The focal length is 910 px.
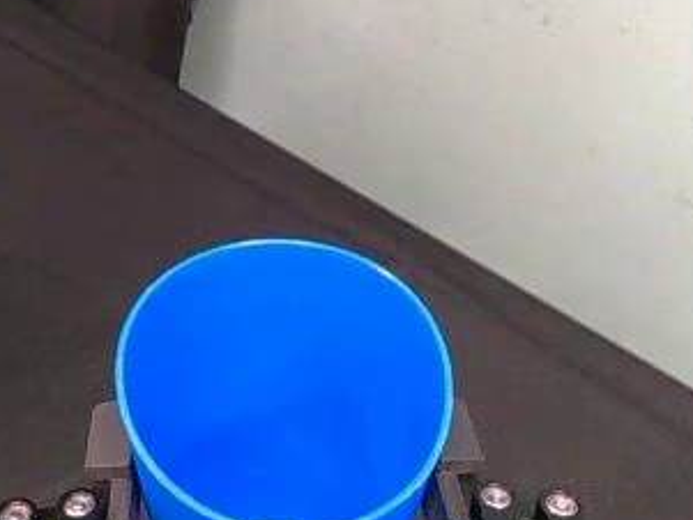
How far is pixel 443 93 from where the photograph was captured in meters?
0.842

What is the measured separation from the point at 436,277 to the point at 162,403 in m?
0.339

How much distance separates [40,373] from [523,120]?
513 millimetres

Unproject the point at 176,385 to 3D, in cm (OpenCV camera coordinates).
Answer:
(-3.5, 2.6, 18.5)

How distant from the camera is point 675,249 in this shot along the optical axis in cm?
73.8

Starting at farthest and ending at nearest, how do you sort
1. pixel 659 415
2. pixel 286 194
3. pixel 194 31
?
pixel 194 31
pixel 286 194
pixel 659 415

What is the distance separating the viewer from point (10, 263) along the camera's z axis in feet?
1.524

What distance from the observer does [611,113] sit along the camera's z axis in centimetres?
73.4

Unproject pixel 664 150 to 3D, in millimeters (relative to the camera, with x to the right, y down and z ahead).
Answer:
(236, -84, 716)

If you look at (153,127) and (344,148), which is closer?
(153,127)

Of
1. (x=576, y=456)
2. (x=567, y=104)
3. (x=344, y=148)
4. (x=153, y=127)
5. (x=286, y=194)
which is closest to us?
(x=576, y=456)

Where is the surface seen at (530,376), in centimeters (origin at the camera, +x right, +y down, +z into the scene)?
(8.7, 5.5, 45.8)

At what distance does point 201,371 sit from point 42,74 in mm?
527

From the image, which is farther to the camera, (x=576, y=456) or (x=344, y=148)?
(x=344, y=148)

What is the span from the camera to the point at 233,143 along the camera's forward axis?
1.975 ft

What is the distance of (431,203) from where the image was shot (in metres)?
0.901

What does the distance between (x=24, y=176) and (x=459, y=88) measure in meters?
0.429

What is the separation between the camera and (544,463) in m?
0.413

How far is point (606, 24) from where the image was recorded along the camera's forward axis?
27.90 inches

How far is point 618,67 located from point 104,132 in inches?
15.44

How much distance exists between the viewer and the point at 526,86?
77.9 centimetres

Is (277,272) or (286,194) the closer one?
(277,272)

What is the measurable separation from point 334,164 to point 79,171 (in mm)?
461
